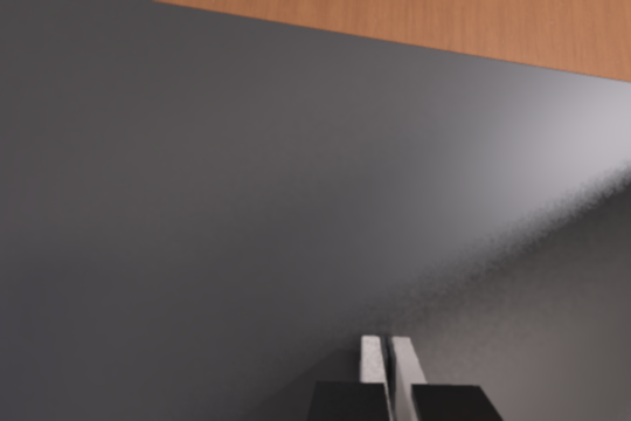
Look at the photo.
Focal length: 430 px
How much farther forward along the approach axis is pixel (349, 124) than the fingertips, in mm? 26 mm
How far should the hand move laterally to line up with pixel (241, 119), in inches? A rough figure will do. 2 in left
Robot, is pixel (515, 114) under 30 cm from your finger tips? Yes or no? yes
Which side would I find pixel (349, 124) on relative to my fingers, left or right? left
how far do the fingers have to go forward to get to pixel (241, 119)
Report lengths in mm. 17 mm
